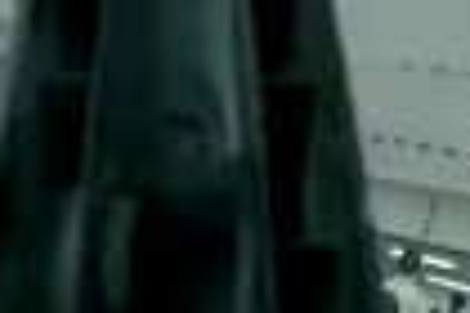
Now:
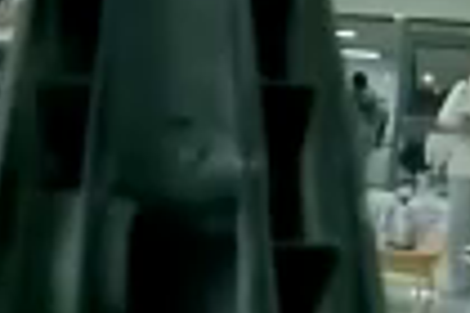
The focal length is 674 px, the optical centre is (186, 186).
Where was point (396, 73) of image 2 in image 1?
out of view
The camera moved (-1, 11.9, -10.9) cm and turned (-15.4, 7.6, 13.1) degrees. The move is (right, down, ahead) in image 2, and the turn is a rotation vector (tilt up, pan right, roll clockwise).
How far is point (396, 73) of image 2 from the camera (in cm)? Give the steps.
Same point in image 1: out of view, so can't triangulate
Depth ~ 483.0 cm
